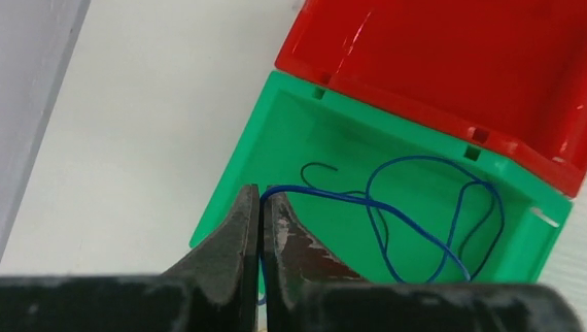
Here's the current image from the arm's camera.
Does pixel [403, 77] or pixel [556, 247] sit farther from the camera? pixel [403, 77]
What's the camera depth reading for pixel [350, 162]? about 323mm
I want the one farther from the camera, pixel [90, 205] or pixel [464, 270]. pixel [90, 205]
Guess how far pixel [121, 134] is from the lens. about 399mm
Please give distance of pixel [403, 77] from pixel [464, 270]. about 135mm
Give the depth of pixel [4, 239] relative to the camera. about 430mm
